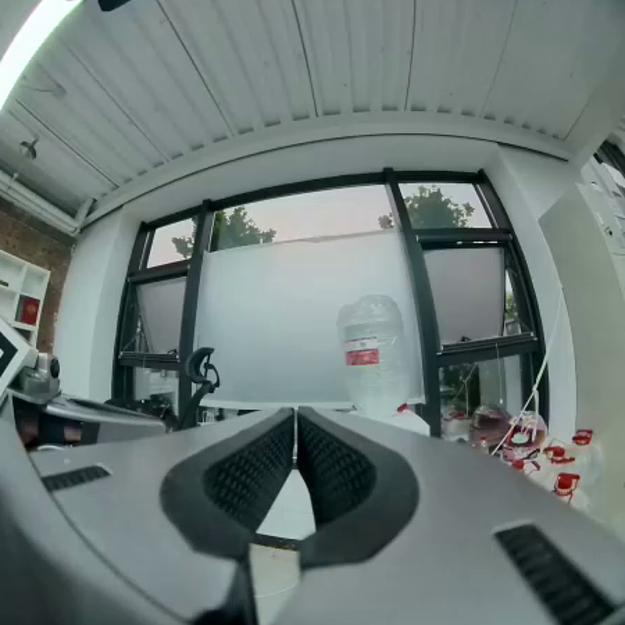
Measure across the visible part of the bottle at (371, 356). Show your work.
Real size ~ 23.1 cm
Edge pixels: (344, 361), (407, 351)
Apparent size = sqrt((407 - 344)**2 + (361 - 351)**2) = 64 px
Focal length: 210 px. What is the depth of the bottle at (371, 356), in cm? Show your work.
Distance = focal length * real size / apparent size = 210 * 23.1 / 64 = 75.8 cm
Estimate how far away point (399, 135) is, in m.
1.174
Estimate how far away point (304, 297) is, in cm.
135.1
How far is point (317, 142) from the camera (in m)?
1.305
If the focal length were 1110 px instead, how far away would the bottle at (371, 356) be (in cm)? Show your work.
Distance = focal length * real size / apparent size = 1110 * 23.1 / 64 = 400.6 cm
